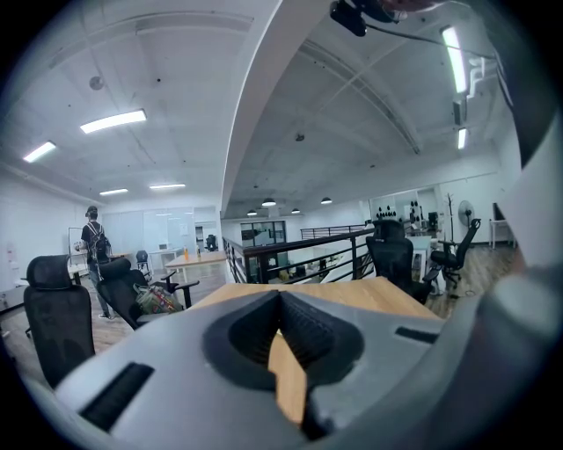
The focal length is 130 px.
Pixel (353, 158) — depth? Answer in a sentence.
In camera coordinates, pixel (353, 158) has a depth of 14.2 feet.

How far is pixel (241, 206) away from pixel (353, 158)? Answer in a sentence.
As the crow flies, pixel (241, 206) to pixel (353, 158) is 17.5 feet.

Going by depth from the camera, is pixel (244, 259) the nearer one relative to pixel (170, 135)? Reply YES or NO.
YES

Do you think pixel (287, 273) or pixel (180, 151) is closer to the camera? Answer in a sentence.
Between pixel (287, 273) and pixel (180, 151), the one more in the foreground is pixel (180, 151).

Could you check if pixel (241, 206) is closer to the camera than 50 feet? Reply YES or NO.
YES

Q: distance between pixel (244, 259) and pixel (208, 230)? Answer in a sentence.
A straight line from pixel (244, 259) to pixel (208, 230) would be 17.4 feet long.

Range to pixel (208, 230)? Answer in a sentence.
Pixel (208, 230) is at a depth of 18.1 feet.

